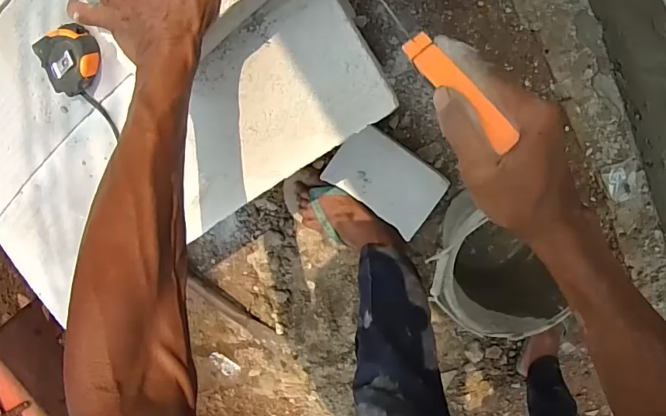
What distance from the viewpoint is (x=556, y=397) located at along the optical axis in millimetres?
788

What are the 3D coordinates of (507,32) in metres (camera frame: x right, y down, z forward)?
(0.315, -0.334, 0.814)

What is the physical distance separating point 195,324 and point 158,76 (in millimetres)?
937

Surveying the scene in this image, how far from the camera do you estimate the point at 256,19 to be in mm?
453

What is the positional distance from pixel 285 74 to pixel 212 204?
6.66 inches

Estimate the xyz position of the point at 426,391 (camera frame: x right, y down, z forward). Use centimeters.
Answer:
(12.1, 26.0, 63.2)

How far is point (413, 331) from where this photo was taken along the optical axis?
715mm

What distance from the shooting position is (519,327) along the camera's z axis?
31.68 inches

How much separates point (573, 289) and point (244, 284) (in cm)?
82.3

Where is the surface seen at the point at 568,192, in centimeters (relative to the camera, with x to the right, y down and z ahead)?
(16.0, -1.0, 29.8)

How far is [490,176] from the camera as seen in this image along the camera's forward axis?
0.290 metres

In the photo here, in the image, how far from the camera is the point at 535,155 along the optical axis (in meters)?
0.282

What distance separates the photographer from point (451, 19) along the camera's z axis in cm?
81.6

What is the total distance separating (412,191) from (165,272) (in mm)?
602

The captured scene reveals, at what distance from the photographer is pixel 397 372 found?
653 mm

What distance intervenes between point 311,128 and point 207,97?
0.119 meters

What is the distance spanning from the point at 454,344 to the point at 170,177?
2.936 feet

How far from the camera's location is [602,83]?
31.18 inches
